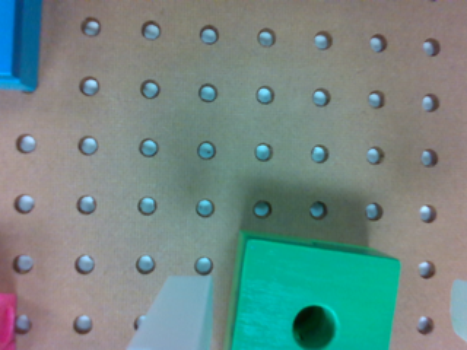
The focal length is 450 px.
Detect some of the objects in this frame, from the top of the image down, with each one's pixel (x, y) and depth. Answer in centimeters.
blue block: [19, 19]; 16.7 cm
green block: [288, 293]; 16.8 cm
pink block: [8, 302]; 18.3 cm

